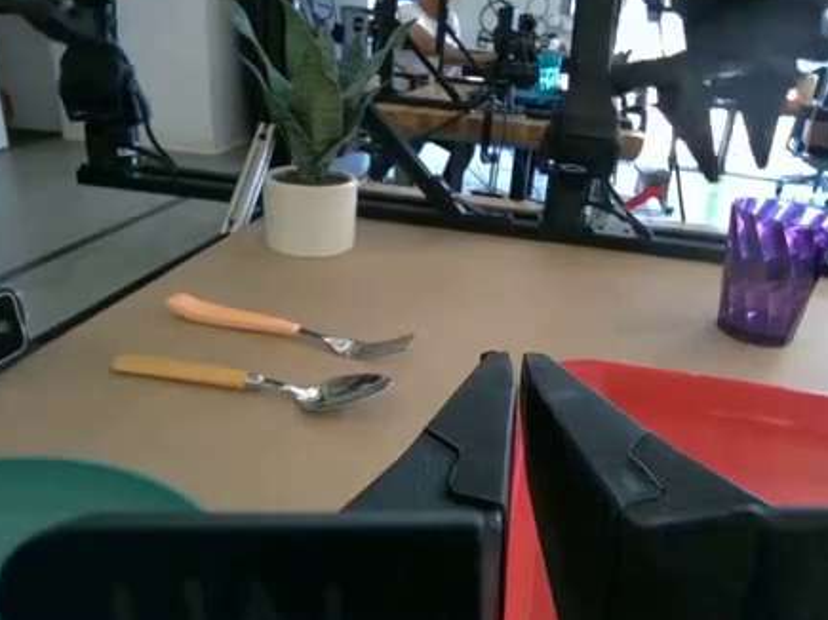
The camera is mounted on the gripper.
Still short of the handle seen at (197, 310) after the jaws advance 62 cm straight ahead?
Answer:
No.
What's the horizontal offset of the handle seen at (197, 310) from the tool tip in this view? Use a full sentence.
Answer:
The sideways correction needed to align the end effector with the handle seen at (197, 310) is 22.7 cm left.
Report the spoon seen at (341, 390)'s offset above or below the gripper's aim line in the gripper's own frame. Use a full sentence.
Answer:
In the gripper frame, the vertical correction needed to align with the spoon seen at (341, 390) is 15.2 cm down.
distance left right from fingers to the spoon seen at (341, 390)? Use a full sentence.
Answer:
The sideways correction needed to align the end effector with the spoon seen at (341, 390) is 9.4 cm left.
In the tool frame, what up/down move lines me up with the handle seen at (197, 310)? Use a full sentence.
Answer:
The up/down move of the end effector in its own frame that lines it up with the handle seen at (197, 310) is 13.7 cm down.
